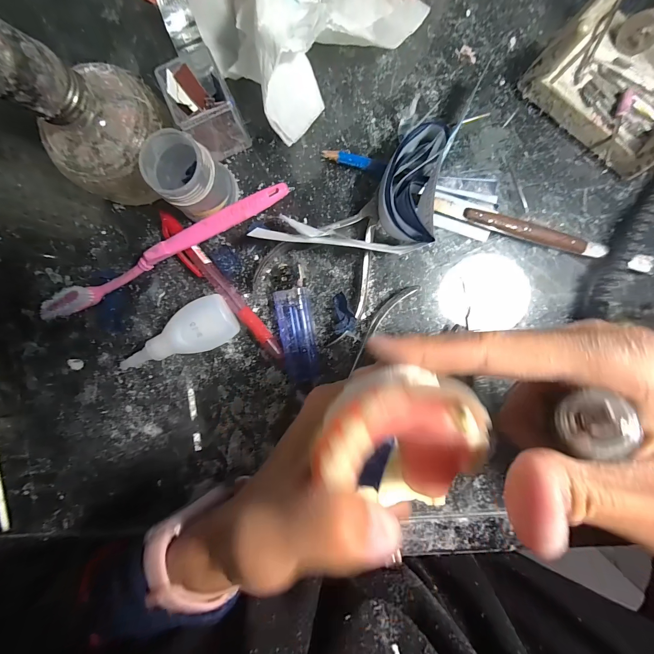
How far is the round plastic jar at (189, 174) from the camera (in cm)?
20.0
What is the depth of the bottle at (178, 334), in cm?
22.3
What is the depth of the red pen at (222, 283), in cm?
22.3
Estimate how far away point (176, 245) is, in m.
0.213
